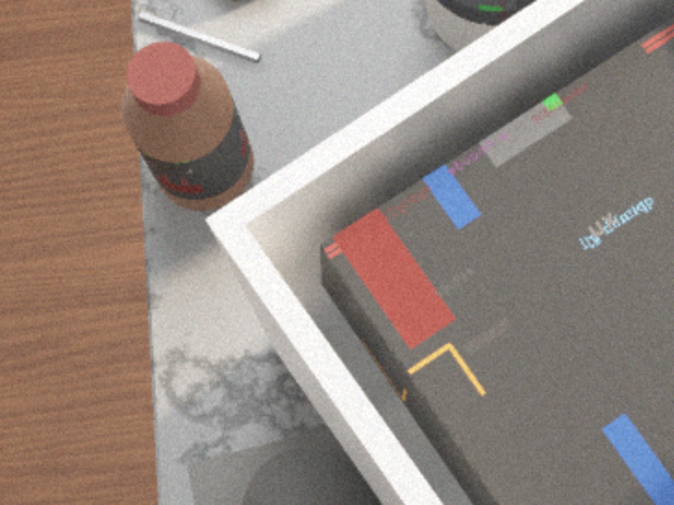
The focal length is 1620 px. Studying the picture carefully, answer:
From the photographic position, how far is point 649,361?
61.3 cm

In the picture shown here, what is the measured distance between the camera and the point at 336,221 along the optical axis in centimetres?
66.0

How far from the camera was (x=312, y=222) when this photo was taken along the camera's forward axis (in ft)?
2.118

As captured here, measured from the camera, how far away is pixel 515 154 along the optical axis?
63.5 cm

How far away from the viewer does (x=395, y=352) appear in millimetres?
614

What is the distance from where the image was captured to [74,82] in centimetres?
152.9

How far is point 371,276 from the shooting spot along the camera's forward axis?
622 millimetres
